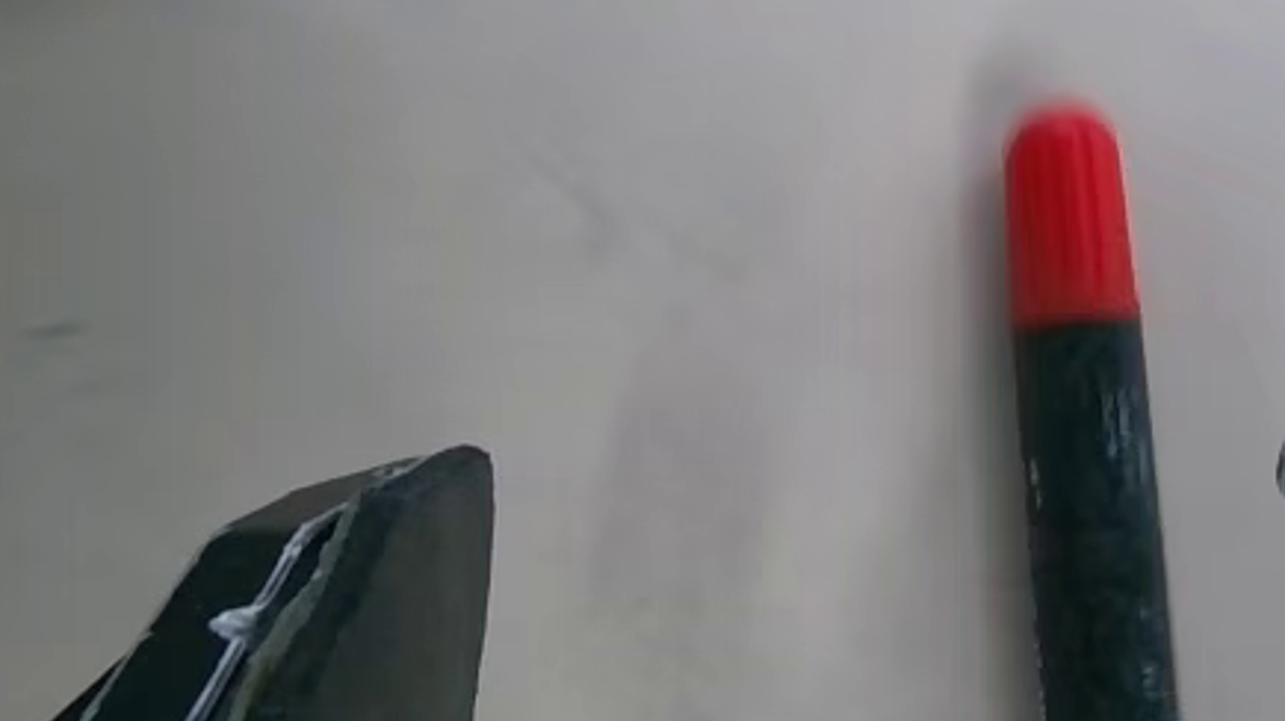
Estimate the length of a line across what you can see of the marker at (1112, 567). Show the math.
True size ≈ 1.7 cm
Edges: (1028, 574), (1164, 563)
Size in the image = √((1164 − 1028)² + (574 − 563)²) = 136 px
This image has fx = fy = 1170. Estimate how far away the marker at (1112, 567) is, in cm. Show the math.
Depth = focal length × true size ÷ size in the image = 1170 × 1.7 ÷ 136 = 14.6 cm
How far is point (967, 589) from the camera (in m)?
0.152
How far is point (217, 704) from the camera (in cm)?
6.1
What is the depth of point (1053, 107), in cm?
16.7
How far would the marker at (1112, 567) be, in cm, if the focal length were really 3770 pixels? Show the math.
Depth = focal length × true size ÷ size in the image = 3770 × 1.7 ÷ 136 = 47.1 cm
